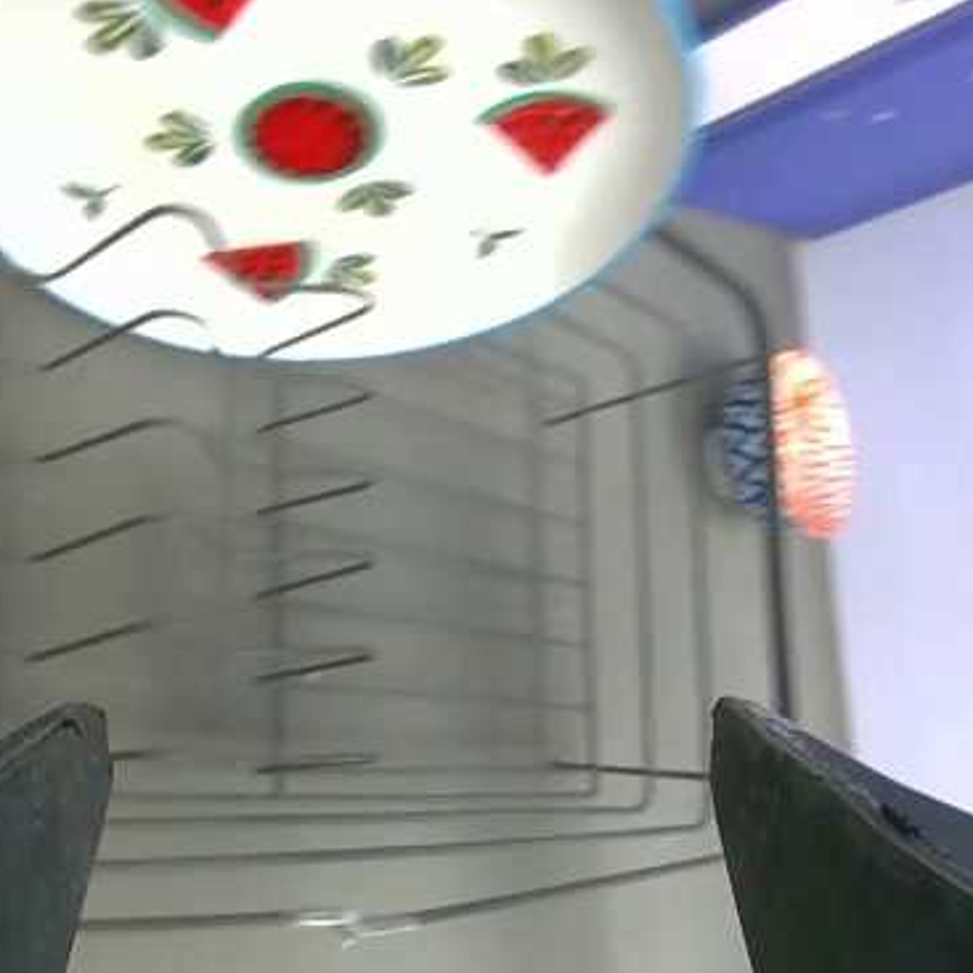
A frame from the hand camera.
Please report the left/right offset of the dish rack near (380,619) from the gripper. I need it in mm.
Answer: Left by 10 millimeters
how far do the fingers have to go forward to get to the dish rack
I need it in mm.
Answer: 192 millimeters
